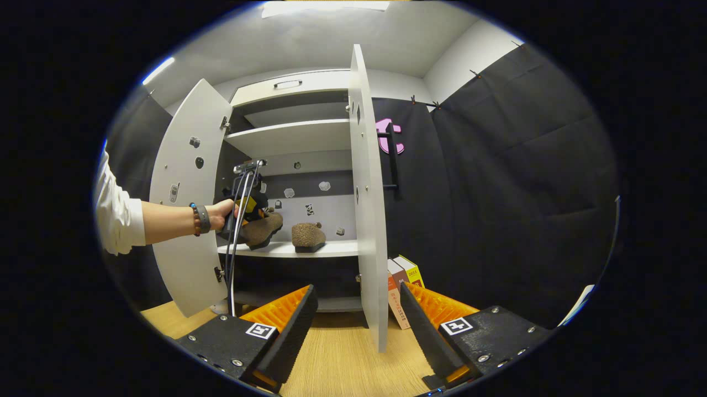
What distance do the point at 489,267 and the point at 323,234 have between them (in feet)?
2.669

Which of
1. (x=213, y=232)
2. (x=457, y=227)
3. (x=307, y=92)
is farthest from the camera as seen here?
(x=457, y=227)

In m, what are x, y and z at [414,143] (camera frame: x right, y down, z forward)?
(0.358, -0.401, 0.953)

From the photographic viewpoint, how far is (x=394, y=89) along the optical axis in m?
1.618

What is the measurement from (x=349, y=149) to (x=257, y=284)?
0.781 metres

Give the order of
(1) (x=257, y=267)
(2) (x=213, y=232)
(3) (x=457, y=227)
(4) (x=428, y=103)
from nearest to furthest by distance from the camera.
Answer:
(2) (x=213, y=232)
(1) (x=257, y=267)
(3) (x=457, y=227)
(4) (x=428, y=103)

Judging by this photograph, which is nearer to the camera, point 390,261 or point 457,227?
point 390,261

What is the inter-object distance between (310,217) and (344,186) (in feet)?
0.722

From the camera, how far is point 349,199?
0.778 meters

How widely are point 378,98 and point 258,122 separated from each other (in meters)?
0.807

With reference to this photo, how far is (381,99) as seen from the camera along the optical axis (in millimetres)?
1005

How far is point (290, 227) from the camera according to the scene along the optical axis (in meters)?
0.742

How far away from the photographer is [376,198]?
9.04 inches

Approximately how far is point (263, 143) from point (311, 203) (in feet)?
1.183

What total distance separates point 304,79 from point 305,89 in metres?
0.078

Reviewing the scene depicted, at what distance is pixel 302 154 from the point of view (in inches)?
30.19

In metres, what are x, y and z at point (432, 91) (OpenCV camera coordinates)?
(0.951, -1.535, 1.577)

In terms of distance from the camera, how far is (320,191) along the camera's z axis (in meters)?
0.769

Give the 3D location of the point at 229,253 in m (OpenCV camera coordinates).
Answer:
(-0.399, 0.185, 0.436)

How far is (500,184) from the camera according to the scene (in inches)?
24.06

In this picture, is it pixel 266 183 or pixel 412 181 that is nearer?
pixel 266 183

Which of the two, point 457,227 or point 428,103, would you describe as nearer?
point 457,227

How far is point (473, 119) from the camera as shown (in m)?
0.706
